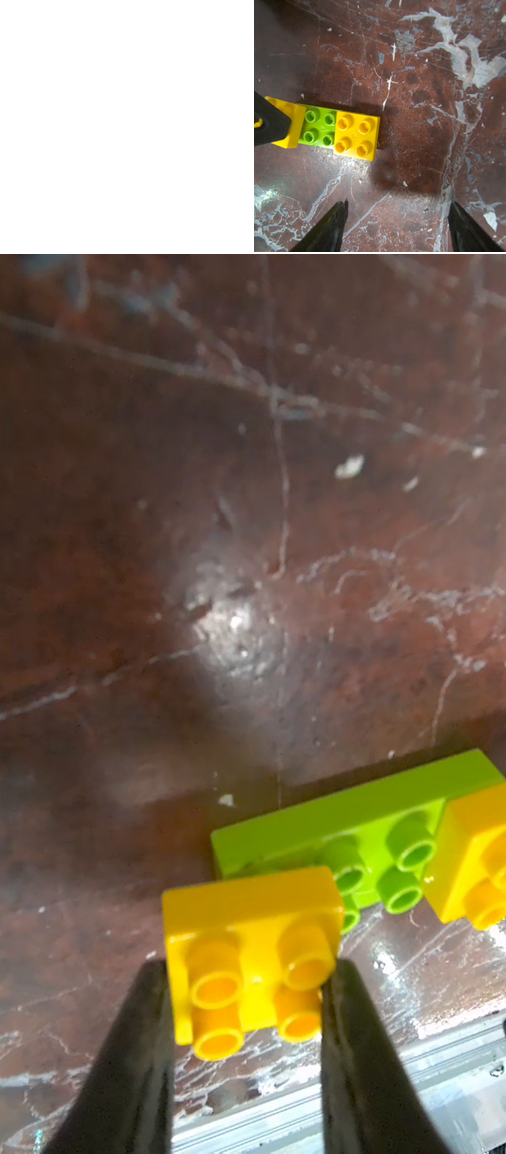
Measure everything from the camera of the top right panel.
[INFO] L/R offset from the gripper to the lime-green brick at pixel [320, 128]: Left: 6 cm
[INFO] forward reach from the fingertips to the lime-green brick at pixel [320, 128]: 4 cm
